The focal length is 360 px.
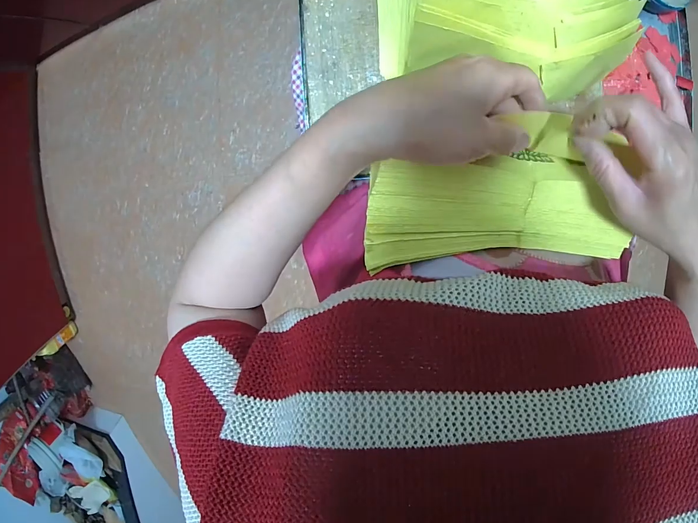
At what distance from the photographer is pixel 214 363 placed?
23.3cm

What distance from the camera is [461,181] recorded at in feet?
0.775

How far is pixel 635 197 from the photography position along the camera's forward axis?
0.165m

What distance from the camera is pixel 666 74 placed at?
5.76 inches

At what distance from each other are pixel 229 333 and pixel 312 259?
0.183m

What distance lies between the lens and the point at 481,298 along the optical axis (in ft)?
0.658

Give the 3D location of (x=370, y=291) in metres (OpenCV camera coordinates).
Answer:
(0.012, 0.017, 0.210)

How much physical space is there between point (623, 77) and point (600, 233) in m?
0.214

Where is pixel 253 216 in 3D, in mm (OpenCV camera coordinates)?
(-63, -29, 231)

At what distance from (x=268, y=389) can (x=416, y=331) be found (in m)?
0.099

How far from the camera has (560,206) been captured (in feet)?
0.741

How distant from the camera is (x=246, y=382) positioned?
0.212 meters

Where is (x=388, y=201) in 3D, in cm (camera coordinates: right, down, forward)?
(2.7, -4.1, 24.6)

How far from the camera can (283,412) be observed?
7.49 inches

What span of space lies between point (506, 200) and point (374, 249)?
0.333 feet

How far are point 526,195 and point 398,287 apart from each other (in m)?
0.116

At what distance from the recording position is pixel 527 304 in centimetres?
19.8

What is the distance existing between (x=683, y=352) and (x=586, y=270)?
0.116m
